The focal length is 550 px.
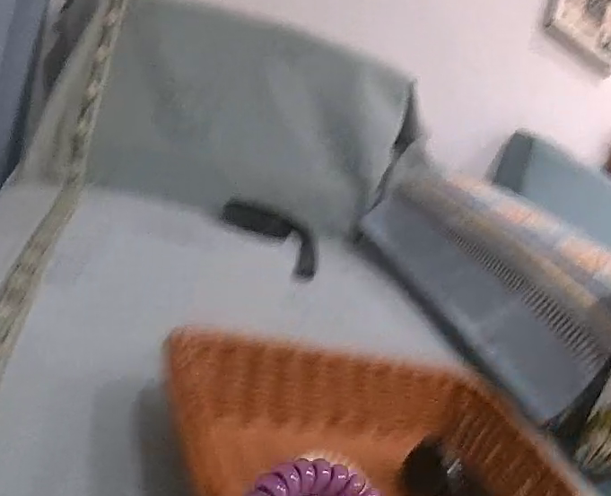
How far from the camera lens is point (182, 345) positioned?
0.35 m

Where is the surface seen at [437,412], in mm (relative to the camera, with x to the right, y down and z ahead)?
(119, 141, 466)

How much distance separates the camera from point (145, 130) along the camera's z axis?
1.09 metres

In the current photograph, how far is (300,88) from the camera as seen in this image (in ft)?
3.91

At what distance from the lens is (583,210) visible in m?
1.53

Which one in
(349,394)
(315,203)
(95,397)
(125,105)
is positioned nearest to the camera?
(95,397)

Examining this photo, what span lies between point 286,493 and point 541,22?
66.68 inches

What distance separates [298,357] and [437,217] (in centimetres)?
72.2

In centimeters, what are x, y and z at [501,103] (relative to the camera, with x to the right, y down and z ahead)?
(56.3, -44.3, 150.9)

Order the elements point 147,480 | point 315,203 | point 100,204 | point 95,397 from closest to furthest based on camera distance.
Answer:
point 147,480 < point 95,397 < point 100,204 < point 315,203

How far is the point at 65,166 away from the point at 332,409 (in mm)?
853

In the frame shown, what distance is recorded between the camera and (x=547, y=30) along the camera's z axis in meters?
1.47

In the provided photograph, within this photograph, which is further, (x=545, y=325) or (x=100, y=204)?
(x=100, y=204)

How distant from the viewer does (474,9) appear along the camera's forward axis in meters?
1.40

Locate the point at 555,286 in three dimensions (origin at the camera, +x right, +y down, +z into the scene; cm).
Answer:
(35.7, 3.8, 73.3)

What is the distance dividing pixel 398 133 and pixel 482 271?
0.56 m

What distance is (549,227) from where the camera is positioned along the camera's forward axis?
0.92 meters

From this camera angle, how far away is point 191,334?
375mm

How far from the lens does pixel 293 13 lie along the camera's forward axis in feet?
4.22

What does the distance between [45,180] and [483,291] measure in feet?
2.77

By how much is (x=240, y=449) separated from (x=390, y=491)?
11.2 centimetres

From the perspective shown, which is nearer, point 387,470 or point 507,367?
point 387,470

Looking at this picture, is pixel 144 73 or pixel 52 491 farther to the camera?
pixel 144 73
